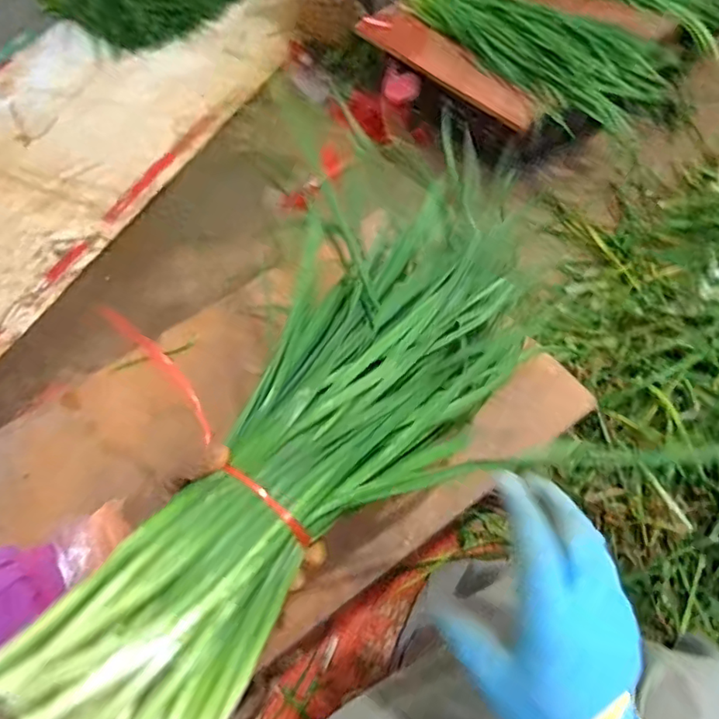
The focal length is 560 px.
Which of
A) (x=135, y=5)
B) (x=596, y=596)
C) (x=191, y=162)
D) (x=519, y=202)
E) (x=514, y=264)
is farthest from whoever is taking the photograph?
(x=135, y=5)

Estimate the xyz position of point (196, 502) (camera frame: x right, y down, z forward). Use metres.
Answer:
(-0.090, 0.082, 0.328)

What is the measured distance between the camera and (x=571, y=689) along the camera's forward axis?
0.824ft

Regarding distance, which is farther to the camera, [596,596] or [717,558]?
[717,558]

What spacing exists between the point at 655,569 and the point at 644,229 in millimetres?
700

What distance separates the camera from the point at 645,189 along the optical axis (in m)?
1.20

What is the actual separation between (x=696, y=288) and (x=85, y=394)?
959 millimetres

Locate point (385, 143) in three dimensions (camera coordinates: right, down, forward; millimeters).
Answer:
(79, -557, 1471)

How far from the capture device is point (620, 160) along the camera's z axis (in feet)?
4.19

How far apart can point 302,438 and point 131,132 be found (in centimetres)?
147.5

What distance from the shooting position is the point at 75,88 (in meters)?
1.73

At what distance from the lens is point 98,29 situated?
187.1 centimetres

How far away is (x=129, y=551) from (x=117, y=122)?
1.54m

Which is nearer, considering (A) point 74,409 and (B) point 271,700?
(A) point 74,409

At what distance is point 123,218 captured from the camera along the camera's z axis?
1418 mm

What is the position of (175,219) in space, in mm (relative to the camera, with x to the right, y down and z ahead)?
(-437, -337, 1447)

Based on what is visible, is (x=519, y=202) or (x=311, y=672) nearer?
(x=311, y=672)

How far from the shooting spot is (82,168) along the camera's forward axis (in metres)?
1.54

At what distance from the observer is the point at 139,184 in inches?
57.20

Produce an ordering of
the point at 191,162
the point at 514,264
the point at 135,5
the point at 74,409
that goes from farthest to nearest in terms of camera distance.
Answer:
the point at 135,5 > the point at 191,162 > the point at 514,264 > the point at 74,409

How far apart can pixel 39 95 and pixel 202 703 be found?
1891 mm

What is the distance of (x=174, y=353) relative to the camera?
702mm

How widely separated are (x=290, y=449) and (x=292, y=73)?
1.46 m
